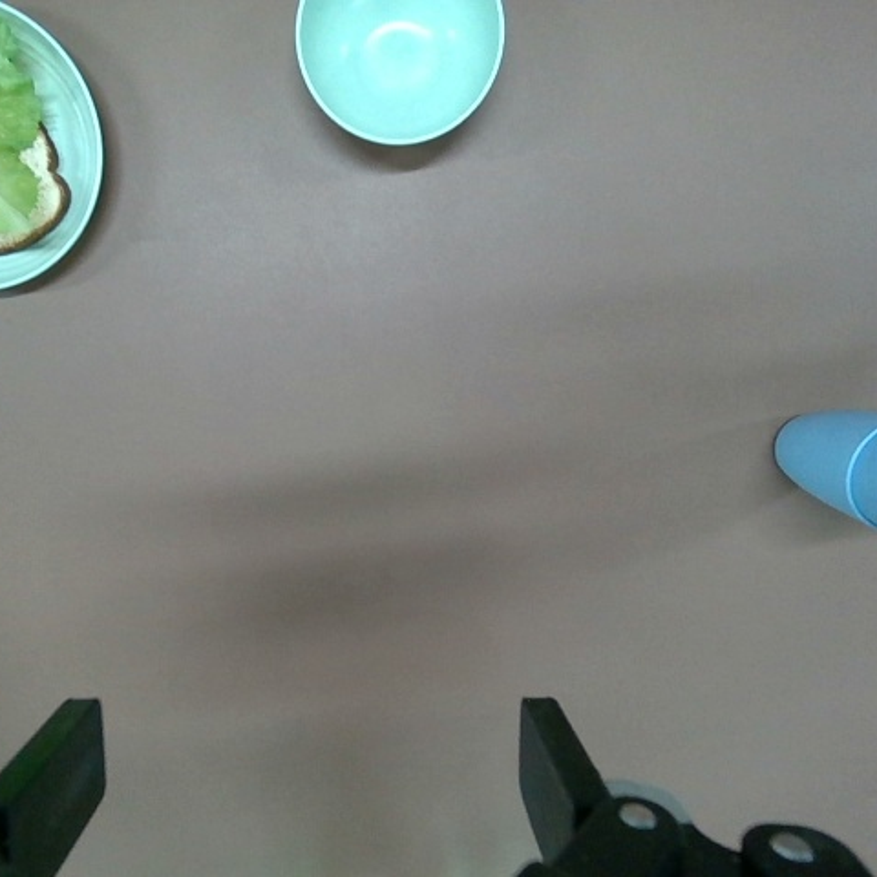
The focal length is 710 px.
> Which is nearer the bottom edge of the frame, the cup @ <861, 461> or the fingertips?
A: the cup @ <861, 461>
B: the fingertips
B
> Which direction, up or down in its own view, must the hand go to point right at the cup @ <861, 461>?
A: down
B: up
B
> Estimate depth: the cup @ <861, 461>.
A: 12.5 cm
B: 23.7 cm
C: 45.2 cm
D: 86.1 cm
C
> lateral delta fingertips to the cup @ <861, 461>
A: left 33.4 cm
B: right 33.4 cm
B
